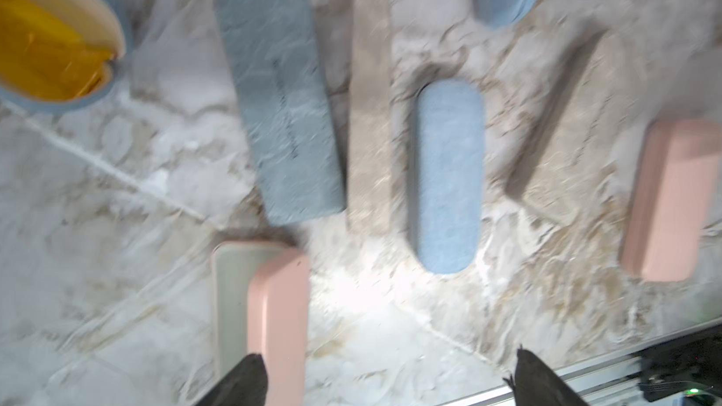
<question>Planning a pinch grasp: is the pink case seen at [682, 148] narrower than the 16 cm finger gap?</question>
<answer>Yes.</answer>
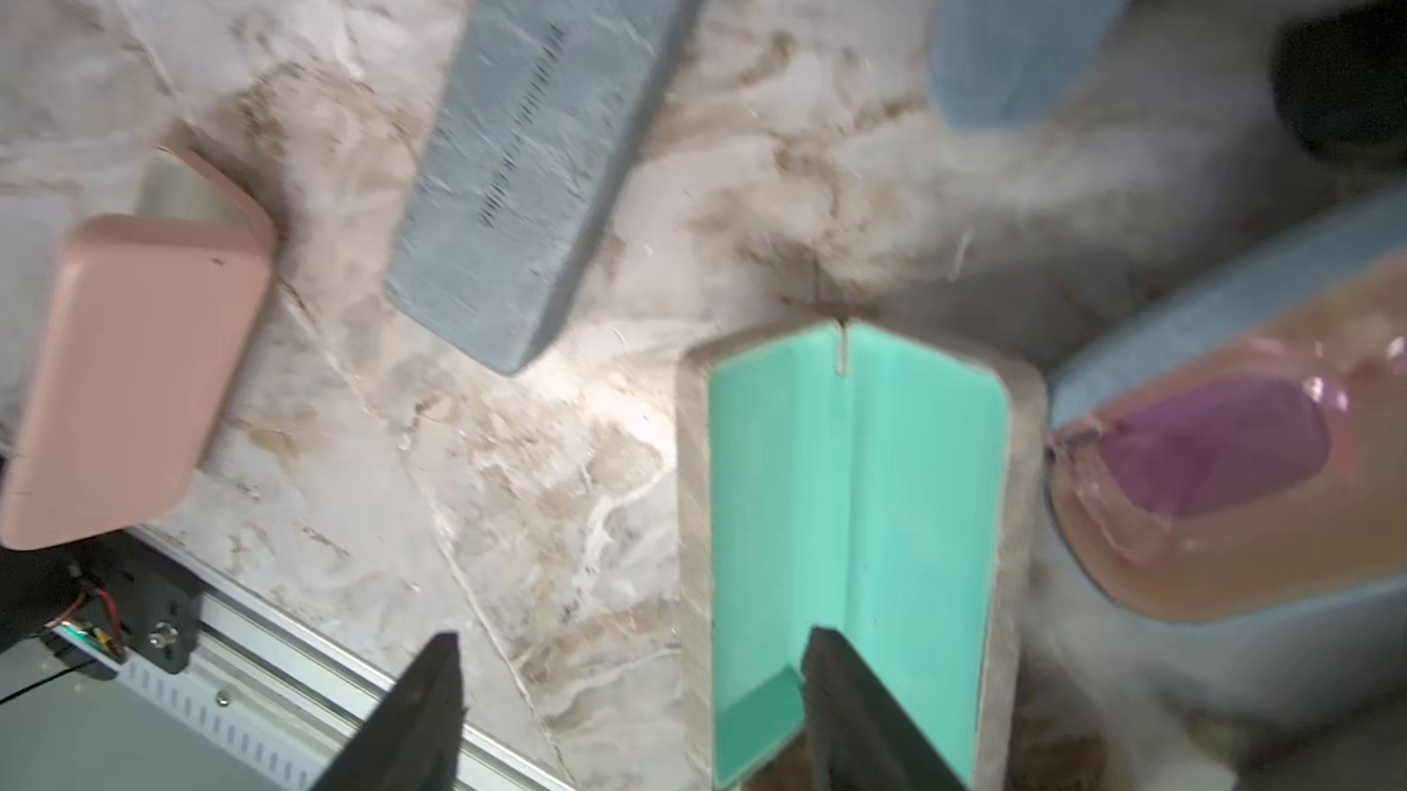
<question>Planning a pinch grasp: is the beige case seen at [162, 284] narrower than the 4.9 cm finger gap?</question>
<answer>No.</answer>
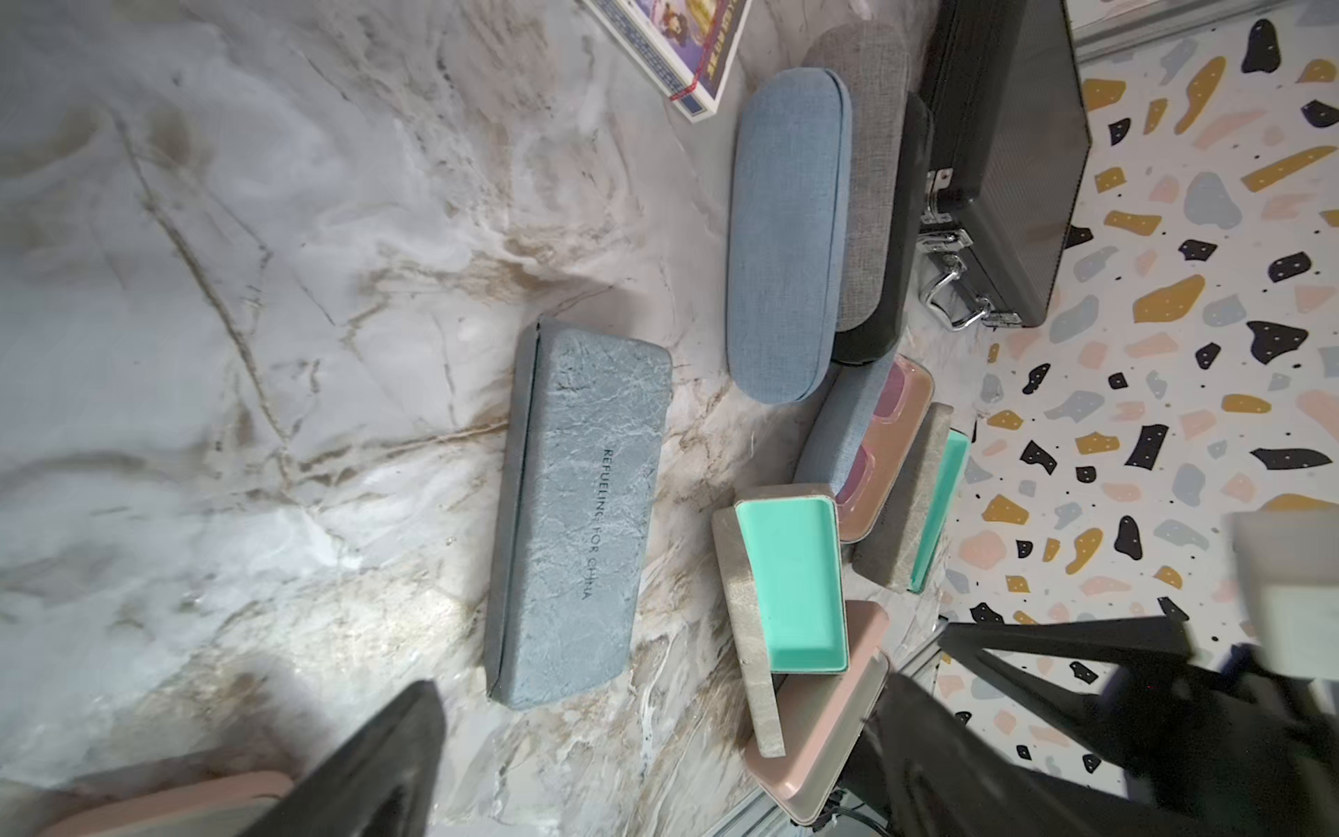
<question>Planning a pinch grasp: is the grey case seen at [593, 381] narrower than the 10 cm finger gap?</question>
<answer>Yes.</answer>
